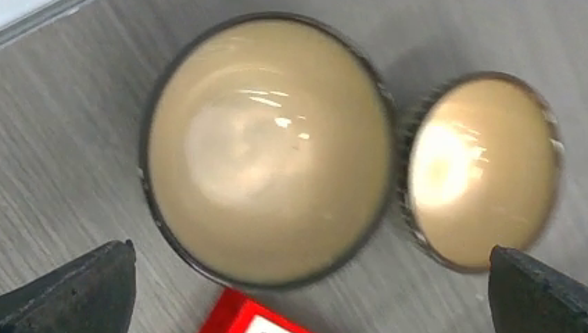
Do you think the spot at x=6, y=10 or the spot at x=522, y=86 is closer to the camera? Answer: spot at x=6, y=10
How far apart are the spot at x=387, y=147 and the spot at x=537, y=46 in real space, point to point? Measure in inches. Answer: 7.5
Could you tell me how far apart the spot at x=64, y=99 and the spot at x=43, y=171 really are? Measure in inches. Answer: 1.4
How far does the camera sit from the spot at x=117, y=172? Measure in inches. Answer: 11.9
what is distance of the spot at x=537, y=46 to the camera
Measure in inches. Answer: 16.3
